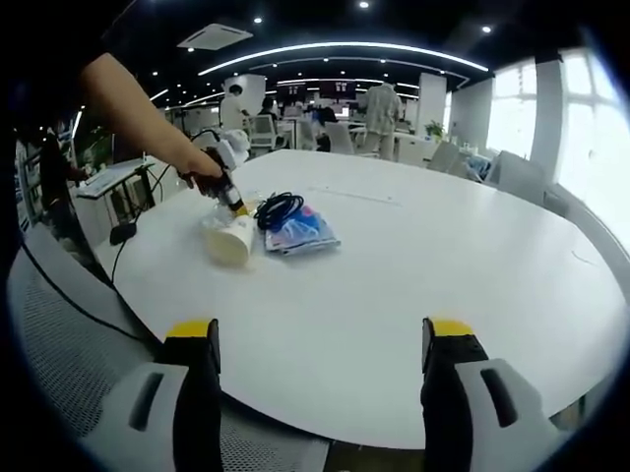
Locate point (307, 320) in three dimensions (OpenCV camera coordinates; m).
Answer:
(-0.015, 0.115, 0.254)

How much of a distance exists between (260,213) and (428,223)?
413mm

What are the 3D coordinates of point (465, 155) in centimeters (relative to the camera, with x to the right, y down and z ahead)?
(209.2, -109.5, 230.6)

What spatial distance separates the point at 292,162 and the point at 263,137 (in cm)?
237.2

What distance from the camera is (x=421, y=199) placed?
0.614 m

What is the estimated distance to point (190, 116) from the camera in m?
4.402

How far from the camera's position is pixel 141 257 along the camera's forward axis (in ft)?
1.076

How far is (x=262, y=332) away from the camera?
9.14 inches

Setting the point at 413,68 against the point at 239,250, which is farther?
the point at 413,68

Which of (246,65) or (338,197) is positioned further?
(246,65)

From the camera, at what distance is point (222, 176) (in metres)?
0.358

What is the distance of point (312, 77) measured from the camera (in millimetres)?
4725

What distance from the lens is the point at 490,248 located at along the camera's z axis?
15.28 inches

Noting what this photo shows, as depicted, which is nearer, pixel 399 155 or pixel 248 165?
pixel 248 165

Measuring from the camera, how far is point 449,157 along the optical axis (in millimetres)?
1210

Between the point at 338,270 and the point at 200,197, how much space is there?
524mm

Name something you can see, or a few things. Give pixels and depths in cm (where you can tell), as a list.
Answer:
- cable [278,209]
- grey mesh chair [69,324]
- paper cup [228,242]: 31.8 cm

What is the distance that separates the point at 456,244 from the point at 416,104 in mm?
5904
